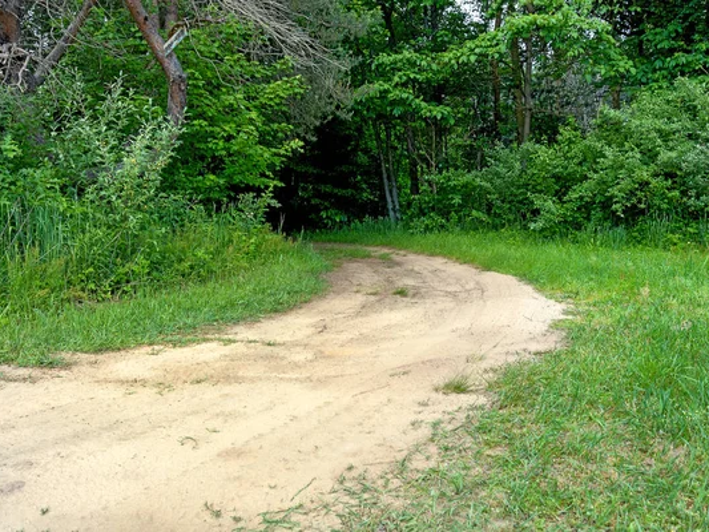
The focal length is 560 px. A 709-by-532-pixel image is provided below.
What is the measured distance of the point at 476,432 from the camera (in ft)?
9.20

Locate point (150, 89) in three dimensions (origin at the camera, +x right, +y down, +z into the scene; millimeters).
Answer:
(-3597, -3114, 9782)

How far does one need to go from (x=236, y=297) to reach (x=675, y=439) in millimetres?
4547

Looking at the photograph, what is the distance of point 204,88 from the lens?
992 cm

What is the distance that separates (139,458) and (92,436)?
1.29ft

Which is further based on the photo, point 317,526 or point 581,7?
point 581,7

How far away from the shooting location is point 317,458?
2627 mm

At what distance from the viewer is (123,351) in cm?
437

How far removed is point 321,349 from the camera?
4.49 metres

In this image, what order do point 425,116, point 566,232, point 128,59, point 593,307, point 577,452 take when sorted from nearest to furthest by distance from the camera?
point 577,452
point 593,307
point 128,59
point 566,232
point 425,116

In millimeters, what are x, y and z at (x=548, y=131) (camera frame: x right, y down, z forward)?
(5814, -4042, 16705)

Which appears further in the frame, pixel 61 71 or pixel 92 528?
pixel 61 71

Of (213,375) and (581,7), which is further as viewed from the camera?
(581,7)

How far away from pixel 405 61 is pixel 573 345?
1139 centimetres

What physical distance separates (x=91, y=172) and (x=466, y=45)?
8933mm

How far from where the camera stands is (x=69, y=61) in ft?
29.3

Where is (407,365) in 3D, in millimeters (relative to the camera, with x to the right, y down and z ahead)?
(379, 706, 3961)

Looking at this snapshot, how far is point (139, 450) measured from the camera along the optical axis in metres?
2.71

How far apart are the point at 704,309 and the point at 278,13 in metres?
8.50

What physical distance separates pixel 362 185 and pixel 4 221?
42.2 ft

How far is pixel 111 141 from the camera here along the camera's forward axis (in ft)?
21.3

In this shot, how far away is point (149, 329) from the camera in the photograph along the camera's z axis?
489cm

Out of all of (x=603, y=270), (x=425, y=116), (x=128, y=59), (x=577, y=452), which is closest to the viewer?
(x=577, y=452)
